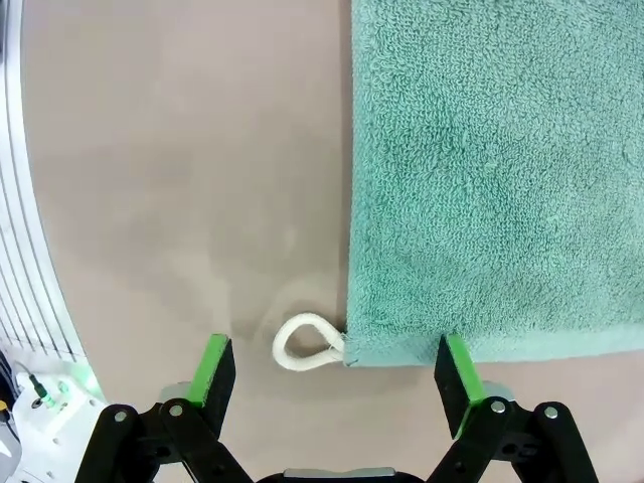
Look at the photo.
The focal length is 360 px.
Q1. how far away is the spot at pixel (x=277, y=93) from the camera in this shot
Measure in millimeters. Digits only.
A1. 113

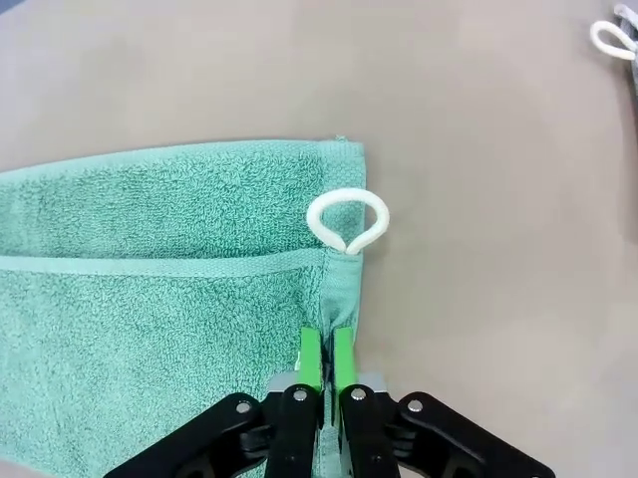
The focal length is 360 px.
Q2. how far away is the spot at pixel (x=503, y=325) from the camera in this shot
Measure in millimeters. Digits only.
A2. 163

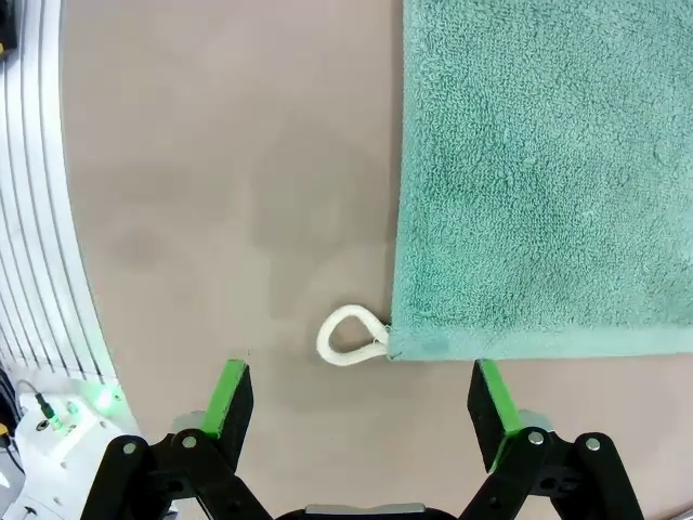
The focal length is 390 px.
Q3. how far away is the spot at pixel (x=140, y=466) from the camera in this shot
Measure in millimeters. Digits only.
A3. 80

